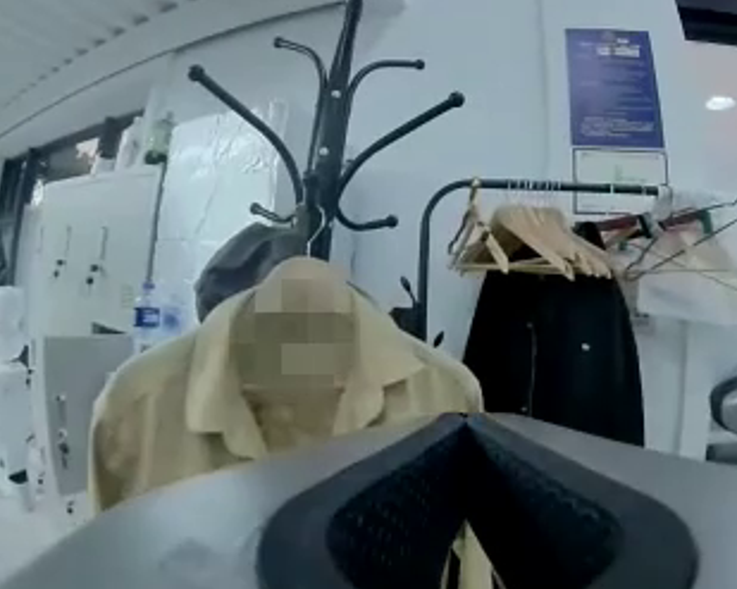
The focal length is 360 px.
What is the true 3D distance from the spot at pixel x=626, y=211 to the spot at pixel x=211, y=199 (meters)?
1.118
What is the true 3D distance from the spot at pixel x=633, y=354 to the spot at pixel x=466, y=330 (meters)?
0.491
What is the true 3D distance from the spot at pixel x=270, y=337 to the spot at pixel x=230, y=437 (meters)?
0.117
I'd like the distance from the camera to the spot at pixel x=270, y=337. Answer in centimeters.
42.0
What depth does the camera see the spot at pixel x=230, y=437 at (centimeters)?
38.7
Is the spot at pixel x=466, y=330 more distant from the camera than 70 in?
no
